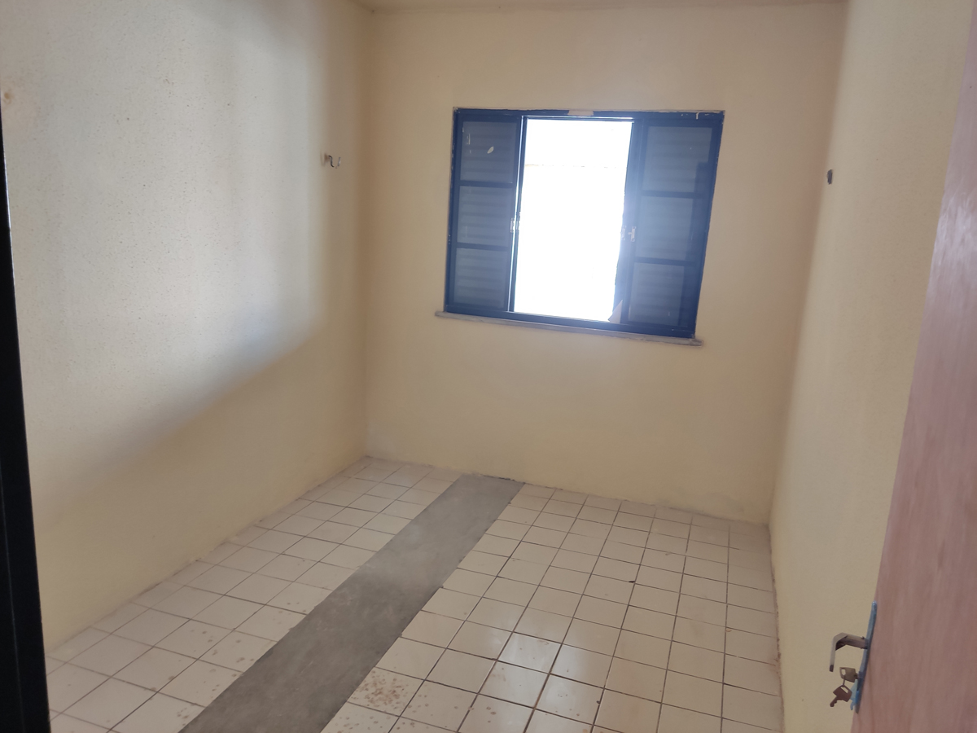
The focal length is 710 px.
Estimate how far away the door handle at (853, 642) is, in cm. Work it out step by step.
Endpoints: (875, 600), (855, 711)
True size ≈ 16.6 cm
Size in the image = √((875 - 855)² + (711 - 600)²) = 113 px
Depth = focal length × true size / size in the image = 710 × 16.6 / 113 = 104.3 cm
